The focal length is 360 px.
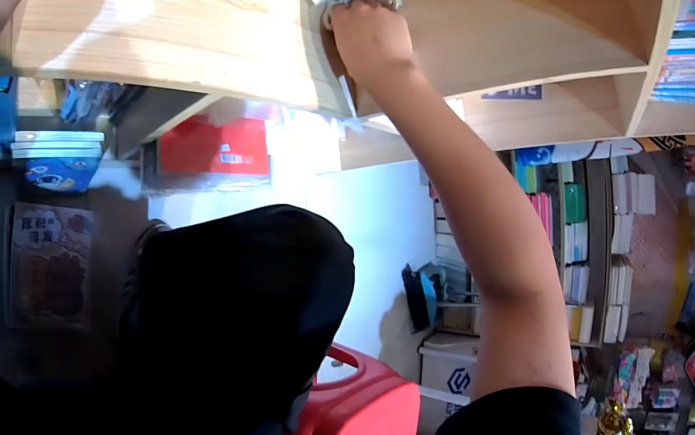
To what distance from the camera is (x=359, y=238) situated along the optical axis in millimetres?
1287

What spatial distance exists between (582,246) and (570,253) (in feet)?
0.225

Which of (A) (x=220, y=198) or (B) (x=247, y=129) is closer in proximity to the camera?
(B) (x=247, y=129)

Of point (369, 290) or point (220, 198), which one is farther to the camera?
point (369, 290)

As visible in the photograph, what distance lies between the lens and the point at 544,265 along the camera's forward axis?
11.41 inches

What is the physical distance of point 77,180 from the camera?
18.98 inches

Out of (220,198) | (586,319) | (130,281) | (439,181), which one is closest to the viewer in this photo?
(439,181)

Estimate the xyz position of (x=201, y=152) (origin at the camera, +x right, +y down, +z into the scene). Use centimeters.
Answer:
(-23.1, -10.6, 53.8)

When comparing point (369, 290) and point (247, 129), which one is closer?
point (247, 129)

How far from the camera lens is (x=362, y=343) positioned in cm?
124.1

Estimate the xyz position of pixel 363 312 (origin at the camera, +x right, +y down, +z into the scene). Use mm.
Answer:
(63, 339, 1272)

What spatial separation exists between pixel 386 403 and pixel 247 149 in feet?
1.618

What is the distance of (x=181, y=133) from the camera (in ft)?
1.665

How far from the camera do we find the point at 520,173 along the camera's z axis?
137.1 centimetres

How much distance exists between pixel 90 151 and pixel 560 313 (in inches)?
23.78

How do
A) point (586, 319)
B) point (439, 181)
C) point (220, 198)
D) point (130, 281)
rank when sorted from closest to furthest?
point (439, 181)
point (130, 281)
point (220, 198)
point (586, 319)

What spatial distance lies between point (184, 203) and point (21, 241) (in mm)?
381

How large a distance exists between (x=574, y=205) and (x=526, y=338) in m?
1.309

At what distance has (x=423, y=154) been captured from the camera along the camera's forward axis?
0.333m

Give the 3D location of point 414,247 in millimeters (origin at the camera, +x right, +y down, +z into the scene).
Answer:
(288, 126, 1520)

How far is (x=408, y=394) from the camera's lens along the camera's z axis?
23.26 inches

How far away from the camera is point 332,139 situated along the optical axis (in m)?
1.205

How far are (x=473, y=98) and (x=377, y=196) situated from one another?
686mm
